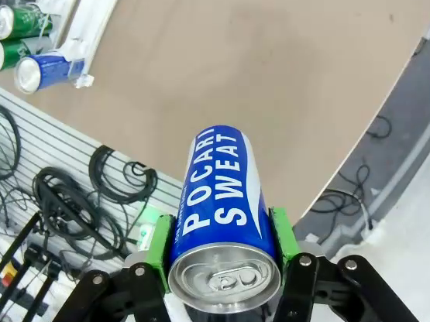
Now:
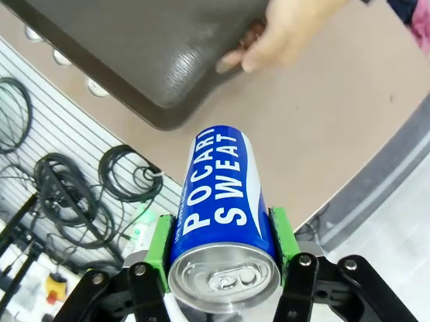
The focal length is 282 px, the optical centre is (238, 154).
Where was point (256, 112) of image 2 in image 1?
[221, 68]
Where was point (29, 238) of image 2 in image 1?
[44, 258]
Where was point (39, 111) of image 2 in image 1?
[25, 130]
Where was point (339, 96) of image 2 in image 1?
[322, 25]
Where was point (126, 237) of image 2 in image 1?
[132, 241]
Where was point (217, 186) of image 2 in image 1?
moved
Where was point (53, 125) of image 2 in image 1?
[38, 140]
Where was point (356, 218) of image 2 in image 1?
[400, 180]
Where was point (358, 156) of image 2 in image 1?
[369, 98]
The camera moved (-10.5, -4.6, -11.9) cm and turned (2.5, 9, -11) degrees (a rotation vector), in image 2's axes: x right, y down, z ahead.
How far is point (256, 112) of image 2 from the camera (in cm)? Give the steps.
Same point in image 1: (221, 68)
Lens distortion: small
With the camera's turn undone = (221, 68) rotated by (-2.5, -9, 11) degrees = (192, 74)
Shift in x = 192 - 256 = -64 px
Pixels from centre = 192 - 238 = -46 px
Depth = (focal length × move right - pixels from centre × move ahead) / shift = (282 × (-10.5) - (-46) × (-11.9)) / (-64) = (-2961 - 547.4) / (-64) = -3508.4 / (-64) = 54.8 cm
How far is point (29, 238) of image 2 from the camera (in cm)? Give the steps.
Same point in image 1: (44, 258)
Lens distortion: too large to triangulate
Estimated depth ≈ 73.4 cm
